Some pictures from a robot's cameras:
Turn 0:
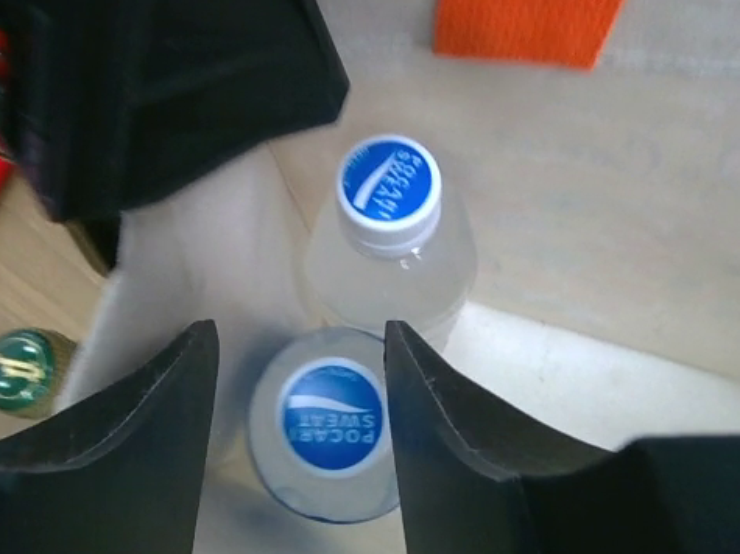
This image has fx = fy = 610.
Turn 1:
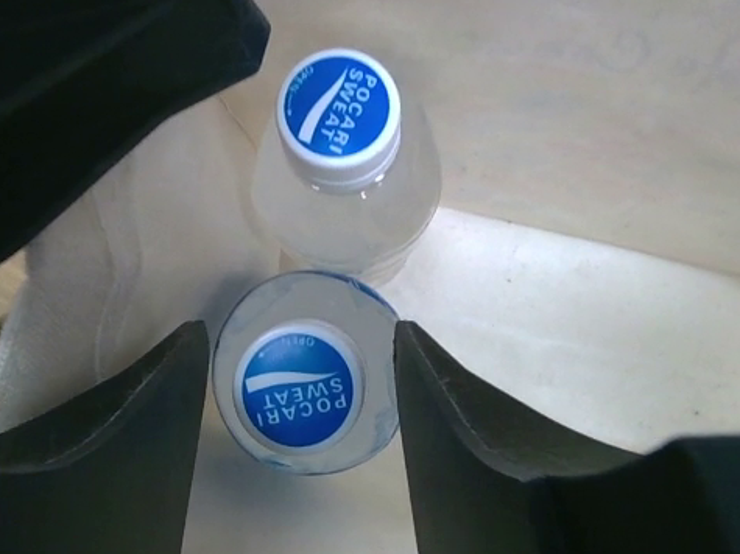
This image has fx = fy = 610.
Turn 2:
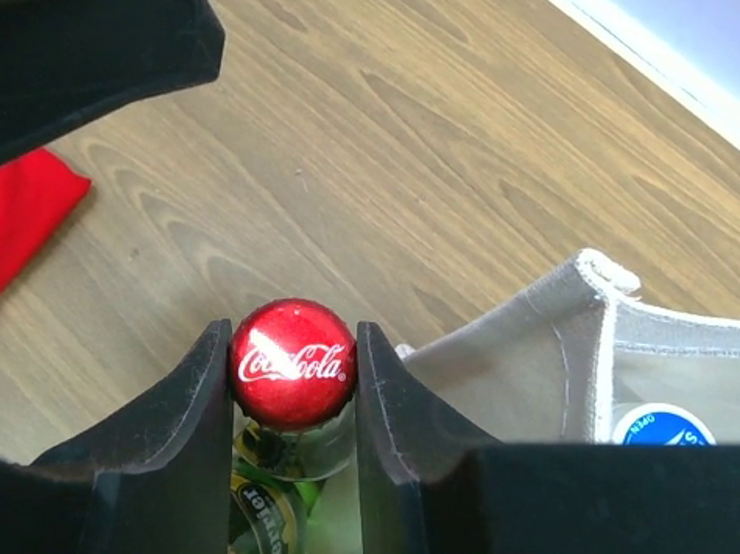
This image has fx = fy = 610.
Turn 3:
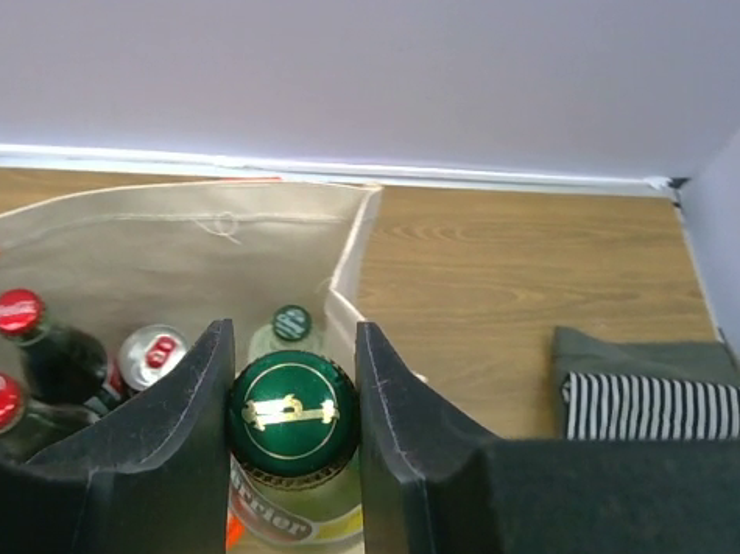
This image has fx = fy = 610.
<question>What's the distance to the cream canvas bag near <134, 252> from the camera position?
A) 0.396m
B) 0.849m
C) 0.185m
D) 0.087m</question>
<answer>A</answer>
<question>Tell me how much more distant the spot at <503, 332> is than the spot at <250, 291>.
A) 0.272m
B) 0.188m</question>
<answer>B</answer>
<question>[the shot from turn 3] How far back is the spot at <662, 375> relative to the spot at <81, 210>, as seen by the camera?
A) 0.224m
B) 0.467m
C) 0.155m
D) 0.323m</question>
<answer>A</answer>
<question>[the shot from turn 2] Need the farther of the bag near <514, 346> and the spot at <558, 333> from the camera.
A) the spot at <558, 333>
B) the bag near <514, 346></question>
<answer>B</answer>
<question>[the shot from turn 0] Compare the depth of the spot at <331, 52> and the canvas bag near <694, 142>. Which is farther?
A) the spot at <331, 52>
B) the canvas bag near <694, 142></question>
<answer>B</answer>
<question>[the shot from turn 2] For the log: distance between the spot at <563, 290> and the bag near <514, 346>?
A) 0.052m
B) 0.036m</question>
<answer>B</answer>
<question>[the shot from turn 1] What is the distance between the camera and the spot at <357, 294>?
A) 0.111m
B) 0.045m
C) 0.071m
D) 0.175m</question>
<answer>D</answer>
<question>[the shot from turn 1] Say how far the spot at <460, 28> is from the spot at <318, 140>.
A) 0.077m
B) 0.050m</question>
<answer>B</answer>
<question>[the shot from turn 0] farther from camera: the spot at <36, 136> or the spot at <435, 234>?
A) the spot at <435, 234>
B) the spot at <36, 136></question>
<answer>A</answer>
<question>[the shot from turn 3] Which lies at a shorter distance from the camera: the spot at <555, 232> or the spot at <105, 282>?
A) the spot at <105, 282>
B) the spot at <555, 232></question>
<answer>A</answer>
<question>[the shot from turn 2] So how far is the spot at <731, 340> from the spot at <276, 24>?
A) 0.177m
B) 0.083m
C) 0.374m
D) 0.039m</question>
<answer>C</answer>
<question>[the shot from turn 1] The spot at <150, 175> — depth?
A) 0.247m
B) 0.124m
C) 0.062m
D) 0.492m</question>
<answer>B</answer>
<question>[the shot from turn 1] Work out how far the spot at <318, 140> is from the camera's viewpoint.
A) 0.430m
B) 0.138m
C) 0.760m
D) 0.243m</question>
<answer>B</answer>
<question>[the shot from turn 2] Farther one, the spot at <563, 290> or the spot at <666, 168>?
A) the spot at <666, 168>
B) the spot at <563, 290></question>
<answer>A</answer>
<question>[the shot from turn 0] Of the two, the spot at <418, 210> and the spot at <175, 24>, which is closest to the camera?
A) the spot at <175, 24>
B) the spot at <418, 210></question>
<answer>A</answer>
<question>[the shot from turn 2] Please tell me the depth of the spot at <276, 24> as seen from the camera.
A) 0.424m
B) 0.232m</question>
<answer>A</answer>
